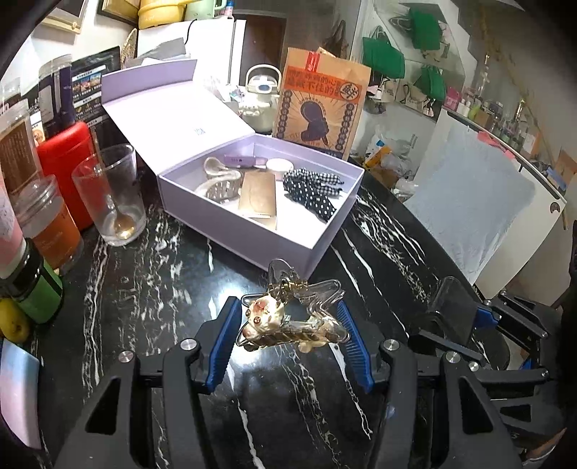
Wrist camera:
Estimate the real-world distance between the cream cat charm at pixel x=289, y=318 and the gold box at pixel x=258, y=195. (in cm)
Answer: 19.0 centimetres
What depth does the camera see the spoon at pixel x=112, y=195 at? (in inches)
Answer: 7.1 inches
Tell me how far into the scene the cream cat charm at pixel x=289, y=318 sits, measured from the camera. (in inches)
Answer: 4.0 inches
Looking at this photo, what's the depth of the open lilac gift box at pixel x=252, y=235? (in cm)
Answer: 21.3 centimetres
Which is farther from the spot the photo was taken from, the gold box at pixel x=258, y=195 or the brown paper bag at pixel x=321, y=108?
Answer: The brown paper bag
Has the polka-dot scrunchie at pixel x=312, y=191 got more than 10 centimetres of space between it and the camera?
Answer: Yes
